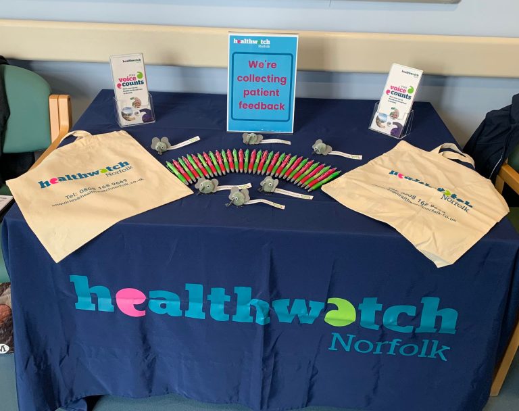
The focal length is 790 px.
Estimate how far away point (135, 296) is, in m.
1.94
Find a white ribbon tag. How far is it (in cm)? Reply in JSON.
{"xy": [265, 203], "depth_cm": 190.4}
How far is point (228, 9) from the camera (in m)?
2.32
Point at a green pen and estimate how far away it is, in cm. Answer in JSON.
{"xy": [325, 181], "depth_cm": 197.9}
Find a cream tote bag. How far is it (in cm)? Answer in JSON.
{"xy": [424, 198], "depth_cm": 191.3}
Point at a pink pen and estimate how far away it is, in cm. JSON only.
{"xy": [321, 178], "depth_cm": 198.9}
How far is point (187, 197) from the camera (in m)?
1.92
